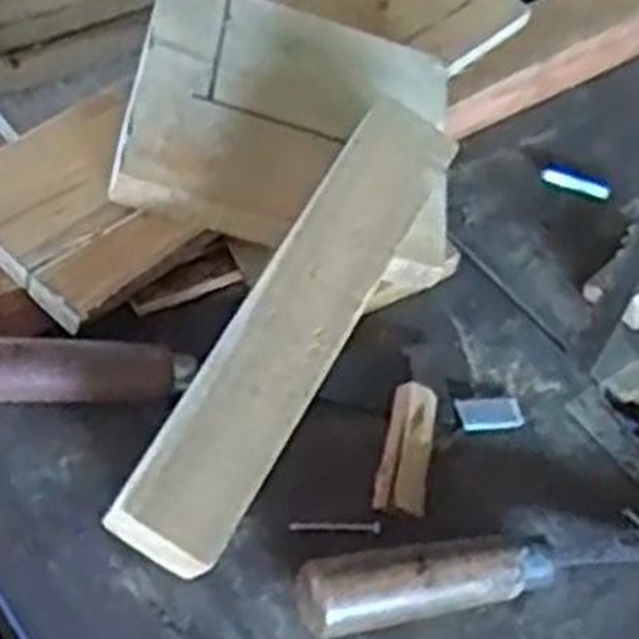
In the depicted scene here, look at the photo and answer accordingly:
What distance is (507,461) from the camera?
1.817ft

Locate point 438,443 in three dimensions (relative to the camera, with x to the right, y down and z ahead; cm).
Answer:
(5.9, 6.3, 55.2)

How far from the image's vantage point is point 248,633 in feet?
1.558

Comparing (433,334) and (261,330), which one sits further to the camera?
(433,334)

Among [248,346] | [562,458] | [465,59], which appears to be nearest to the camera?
[248,346]

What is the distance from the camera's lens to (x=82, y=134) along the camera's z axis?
586 mm

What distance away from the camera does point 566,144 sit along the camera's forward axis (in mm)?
727

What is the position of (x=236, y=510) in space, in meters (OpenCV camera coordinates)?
(-0.035, 0.080, 0.458)

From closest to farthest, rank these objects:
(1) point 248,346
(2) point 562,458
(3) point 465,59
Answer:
(1) point 248,346 → (2) point 562,458 → (3) point 465,59

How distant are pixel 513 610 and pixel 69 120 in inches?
13.33

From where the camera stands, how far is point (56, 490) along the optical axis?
0.504 meters

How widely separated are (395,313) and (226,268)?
9.6 centimetres

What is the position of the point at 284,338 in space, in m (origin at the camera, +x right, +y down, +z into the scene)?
(-0.016, 0.009, 0.489)

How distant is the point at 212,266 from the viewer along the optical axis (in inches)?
23.51

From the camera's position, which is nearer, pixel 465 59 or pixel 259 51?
pixel 259 51

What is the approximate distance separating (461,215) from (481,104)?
0.095 metres

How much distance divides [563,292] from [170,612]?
303 millimetres

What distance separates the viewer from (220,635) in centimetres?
47.3

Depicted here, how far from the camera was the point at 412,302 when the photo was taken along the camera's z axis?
2.010 feet

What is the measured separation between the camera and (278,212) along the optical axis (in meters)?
0.563

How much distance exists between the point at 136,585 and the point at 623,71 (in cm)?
50.1

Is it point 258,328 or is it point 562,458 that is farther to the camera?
point 562,458

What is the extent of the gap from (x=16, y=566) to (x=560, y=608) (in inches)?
9.74
